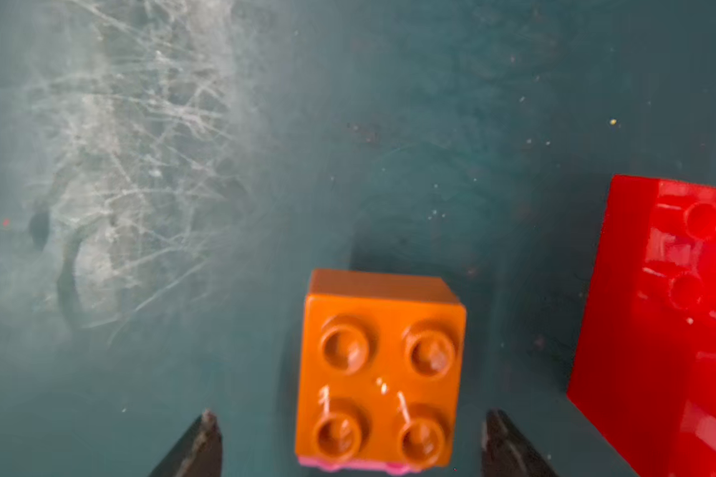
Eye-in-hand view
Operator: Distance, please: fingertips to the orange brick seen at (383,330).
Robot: 0.031 m
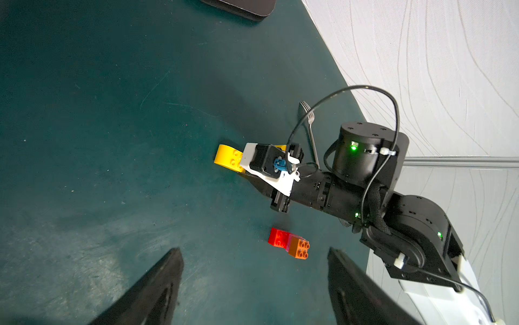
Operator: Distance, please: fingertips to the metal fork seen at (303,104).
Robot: 0.430 m
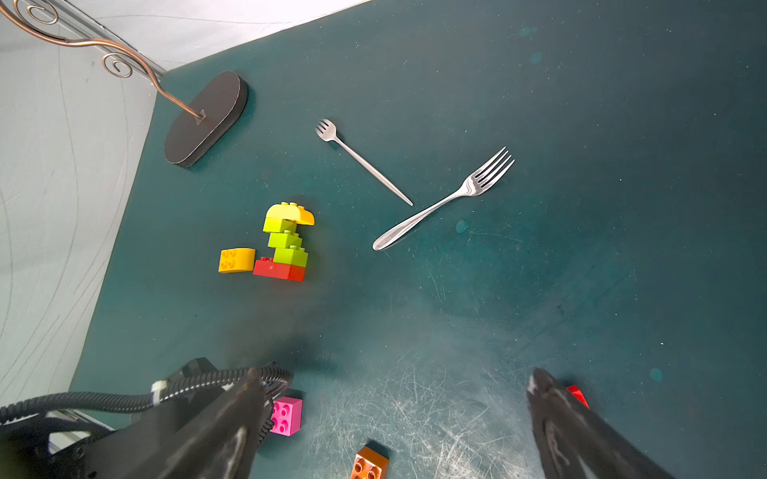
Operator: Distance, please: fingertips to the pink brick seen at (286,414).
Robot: 0.299 m
